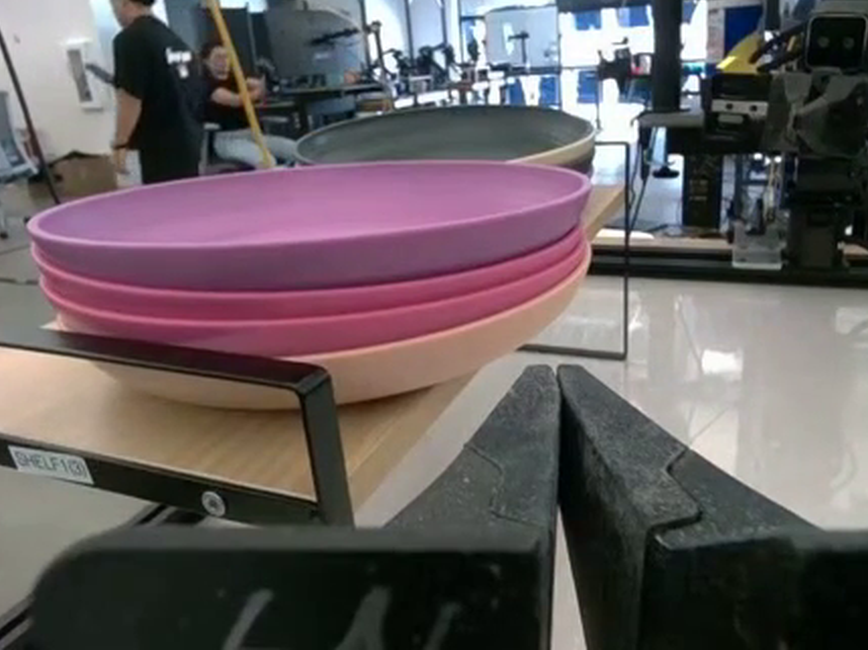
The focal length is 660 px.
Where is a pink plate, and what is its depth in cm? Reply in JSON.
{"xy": [110, 296], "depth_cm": 16.9}
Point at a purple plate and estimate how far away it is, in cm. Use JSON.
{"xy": [221, 252], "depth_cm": 15.9}
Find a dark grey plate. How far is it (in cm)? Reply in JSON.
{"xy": [456, 132], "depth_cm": 49.4}
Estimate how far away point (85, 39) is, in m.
5.24
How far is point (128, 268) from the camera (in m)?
0.17
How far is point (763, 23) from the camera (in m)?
1.16
